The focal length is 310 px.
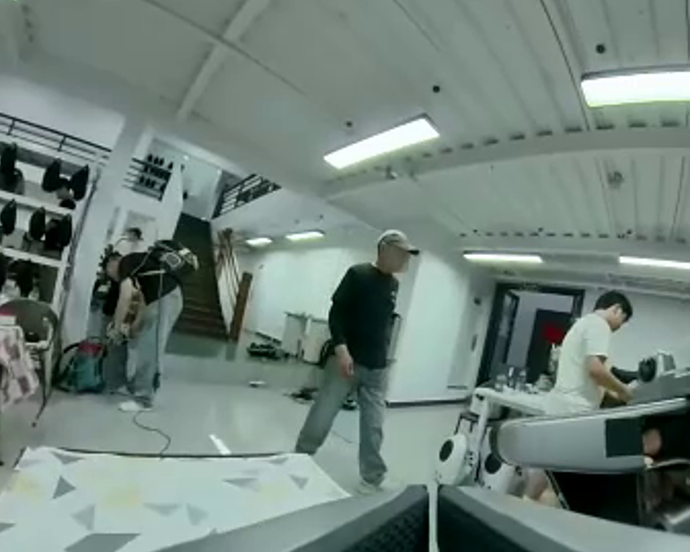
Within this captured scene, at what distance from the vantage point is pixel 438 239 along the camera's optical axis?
16.037 feet

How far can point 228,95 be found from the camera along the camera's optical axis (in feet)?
10.231

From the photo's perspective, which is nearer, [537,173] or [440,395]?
[537,173]

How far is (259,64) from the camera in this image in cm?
258.3

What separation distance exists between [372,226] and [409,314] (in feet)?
5.677

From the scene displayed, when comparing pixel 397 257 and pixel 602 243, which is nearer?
pixel 397 257

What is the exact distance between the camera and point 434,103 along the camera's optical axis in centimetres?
244.3

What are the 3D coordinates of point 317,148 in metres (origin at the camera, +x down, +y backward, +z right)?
(-1.515, -3.782, -0.363)

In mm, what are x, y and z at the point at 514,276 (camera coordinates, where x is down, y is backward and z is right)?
(-76, -4881, 2893)

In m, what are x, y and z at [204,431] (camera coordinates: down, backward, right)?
(1.212, -2.366, -1.209)

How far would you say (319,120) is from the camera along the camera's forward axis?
3190mm

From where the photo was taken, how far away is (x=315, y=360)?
545.9 cm

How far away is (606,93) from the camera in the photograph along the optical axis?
1234 mm

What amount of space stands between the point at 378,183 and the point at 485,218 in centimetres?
160.5

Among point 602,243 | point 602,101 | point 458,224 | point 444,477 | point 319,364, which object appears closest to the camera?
point 602,101

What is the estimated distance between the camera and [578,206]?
2945mm

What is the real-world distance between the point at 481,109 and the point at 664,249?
2964 millimetres

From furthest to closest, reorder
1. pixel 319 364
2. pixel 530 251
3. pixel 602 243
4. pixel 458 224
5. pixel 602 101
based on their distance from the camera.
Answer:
1. pixel 319 364
2. pixel 458 224
3. pixel 530 251
4. pixel 602 243
5. pixel 602 101

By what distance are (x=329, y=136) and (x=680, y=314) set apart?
558.1 centimetres

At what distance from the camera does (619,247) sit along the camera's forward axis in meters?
3.075

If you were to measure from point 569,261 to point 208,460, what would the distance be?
4994mm

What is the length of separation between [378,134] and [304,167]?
2.086m

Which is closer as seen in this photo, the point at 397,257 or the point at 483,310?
the point at 397,257
